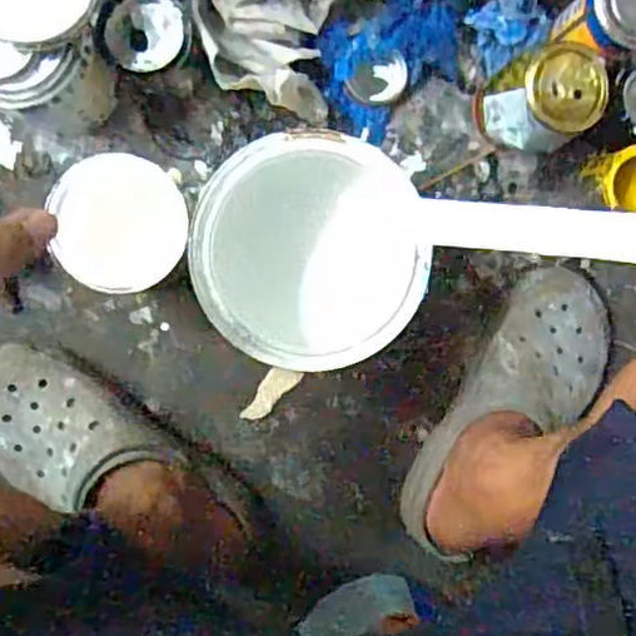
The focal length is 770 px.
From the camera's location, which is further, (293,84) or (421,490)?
(421,490)

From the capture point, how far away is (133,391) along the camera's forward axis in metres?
0.728

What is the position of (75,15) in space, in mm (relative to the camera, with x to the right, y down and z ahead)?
(-179, -224, 580)

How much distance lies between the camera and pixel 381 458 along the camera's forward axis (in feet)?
2.417

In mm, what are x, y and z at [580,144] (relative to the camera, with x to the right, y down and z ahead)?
(249, -164, 709)

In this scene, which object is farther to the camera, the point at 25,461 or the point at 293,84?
the point at 25,461

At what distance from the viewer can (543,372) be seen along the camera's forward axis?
0.692m

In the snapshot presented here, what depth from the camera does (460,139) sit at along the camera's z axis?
0.729m

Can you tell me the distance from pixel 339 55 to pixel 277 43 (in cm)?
7.0

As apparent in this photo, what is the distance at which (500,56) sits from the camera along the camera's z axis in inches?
27.94

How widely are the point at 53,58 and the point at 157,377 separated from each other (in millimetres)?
294

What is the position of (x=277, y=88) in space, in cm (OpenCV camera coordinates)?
(-3.2, -18.2, 60.8)

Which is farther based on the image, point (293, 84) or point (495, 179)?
point (495, 179)

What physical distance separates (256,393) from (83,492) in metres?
0.176

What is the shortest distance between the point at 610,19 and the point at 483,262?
0.246 metres

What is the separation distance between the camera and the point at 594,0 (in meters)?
0.600

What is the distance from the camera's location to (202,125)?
72.1 centimetres

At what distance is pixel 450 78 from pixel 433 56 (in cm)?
3.8

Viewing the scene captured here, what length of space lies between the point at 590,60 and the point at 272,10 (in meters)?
0.271

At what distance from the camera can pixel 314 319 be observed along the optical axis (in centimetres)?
63.2

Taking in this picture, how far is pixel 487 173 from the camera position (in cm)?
73.3
